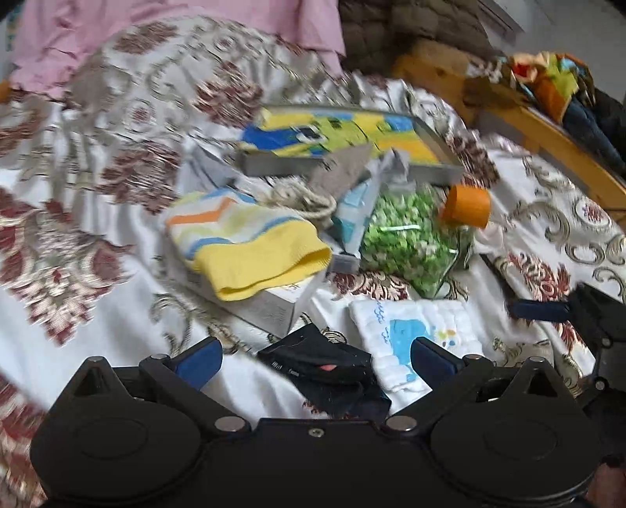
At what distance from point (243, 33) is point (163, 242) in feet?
2.01

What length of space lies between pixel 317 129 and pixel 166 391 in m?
0.54

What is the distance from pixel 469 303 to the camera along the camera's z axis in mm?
290

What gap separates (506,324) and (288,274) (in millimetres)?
265

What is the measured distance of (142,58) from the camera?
400mm

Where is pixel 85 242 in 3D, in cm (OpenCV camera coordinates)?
(-17.9, -2.1, 17.4)

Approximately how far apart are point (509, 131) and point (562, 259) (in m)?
0.34

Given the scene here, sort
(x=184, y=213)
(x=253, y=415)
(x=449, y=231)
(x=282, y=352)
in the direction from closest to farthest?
(x=253, y=415), (x=282, y=352), (x=184, y=213), (x=449, y=231)

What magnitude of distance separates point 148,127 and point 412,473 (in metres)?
0.56

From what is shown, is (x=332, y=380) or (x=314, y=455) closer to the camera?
(x=314, y=455)

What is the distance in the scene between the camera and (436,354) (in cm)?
11.0

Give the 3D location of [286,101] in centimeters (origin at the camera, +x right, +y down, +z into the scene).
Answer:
(-6.7, -37.8, 57.9)

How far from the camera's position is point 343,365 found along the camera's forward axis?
0.594ft

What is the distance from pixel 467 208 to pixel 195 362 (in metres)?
0.27

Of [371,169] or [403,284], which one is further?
[371,169]

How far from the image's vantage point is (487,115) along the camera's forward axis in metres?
0.53

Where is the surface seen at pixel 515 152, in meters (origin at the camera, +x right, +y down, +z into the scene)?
(0.404, -0.239, 0.459)

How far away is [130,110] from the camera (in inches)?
15.07

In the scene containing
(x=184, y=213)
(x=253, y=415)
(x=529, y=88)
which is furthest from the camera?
(x=529, y=88)

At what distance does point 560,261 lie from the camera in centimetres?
34.1

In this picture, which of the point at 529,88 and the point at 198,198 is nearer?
the point at 198,198

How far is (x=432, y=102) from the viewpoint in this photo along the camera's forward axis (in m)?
0.56

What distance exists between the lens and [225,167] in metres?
0.34
